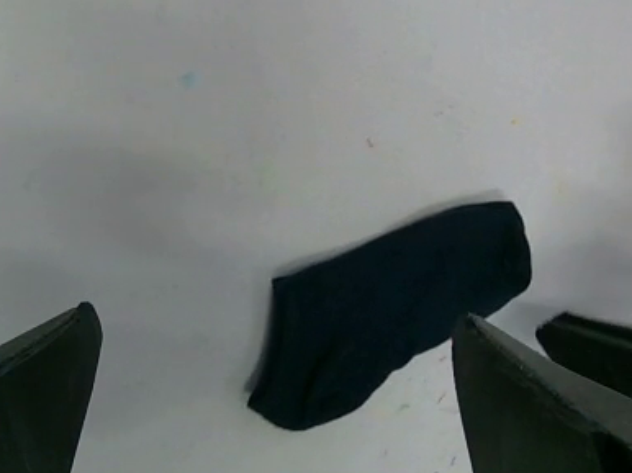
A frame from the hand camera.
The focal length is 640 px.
* **point 236,279 range from camera:** 311 mm
* **distance from camera to point 621,22:** 425 mm
* **point 103,401 depth value:** 287 mm
* **point 598,449 camera distance:** 77 mm
* **point 492,22 distance to camera:** 365 mm
* **camera range to point 550,233:** 431 mm
* **dist point 550,233 to point 598,449:** 376 mm
